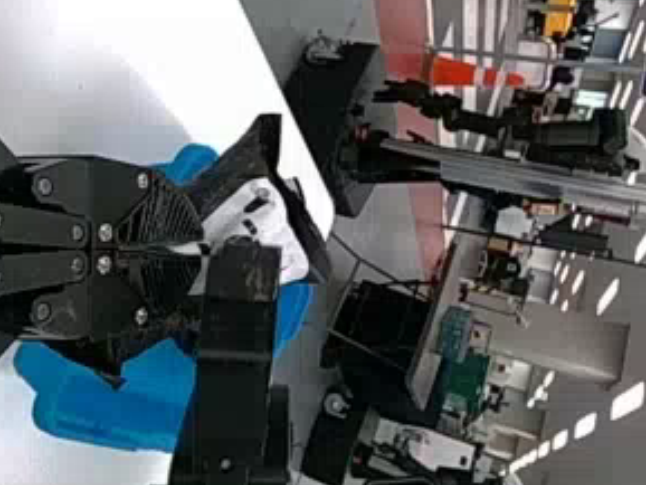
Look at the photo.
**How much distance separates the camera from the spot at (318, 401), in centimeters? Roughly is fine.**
319 cm

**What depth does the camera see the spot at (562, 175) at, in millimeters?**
1716 mm

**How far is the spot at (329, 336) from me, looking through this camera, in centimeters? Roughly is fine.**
303 cm

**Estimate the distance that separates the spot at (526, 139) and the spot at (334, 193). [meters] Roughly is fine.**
0.75 m

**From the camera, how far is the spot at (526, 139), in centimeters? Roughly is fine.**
169 cm

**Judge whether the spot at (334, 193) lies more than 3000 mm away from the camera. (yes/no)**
no

